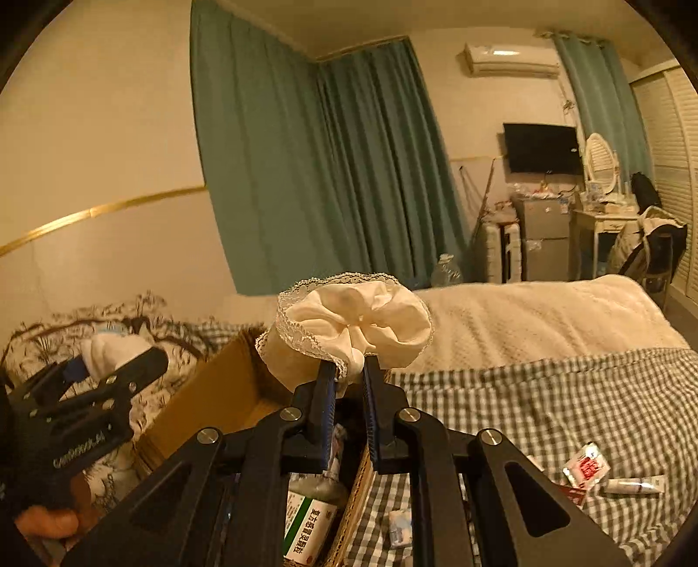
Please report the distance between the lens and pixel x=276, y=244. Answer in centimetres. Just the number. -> 136.2
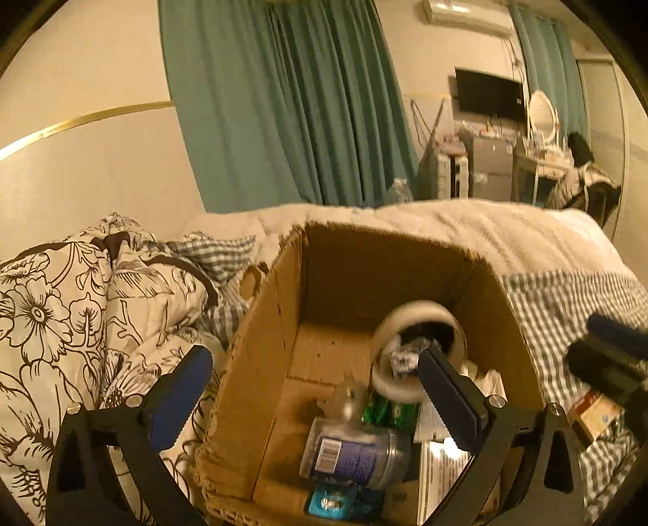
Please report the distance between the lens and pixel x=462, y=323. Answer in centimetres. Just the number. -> 26.4
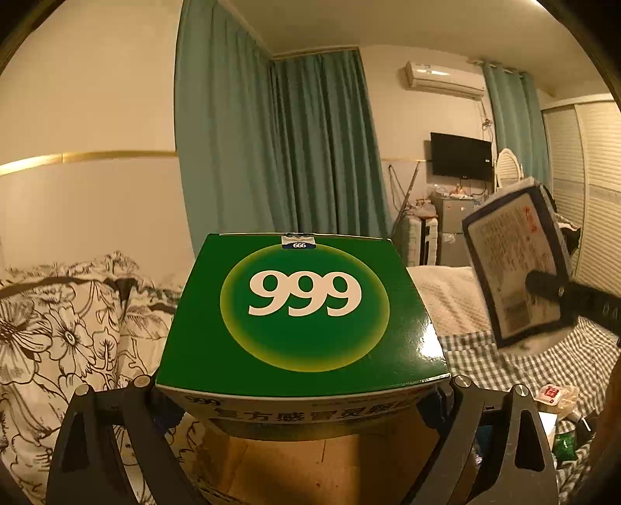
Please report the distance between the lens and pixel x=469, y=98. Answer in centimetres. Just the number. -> 152.5
